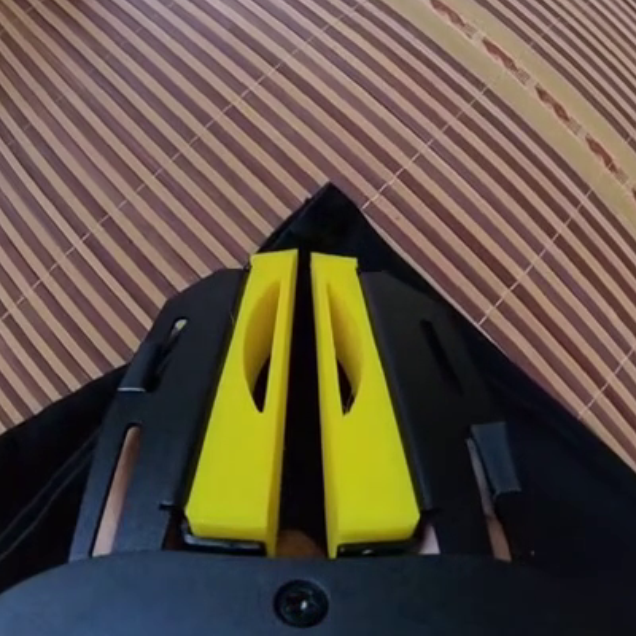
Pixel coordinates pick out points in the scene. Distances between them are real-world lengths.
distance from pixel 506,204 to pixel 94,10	28.5 cm.
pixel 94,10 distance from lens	22.2 cm.
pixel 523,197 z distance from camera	23.5 cm.
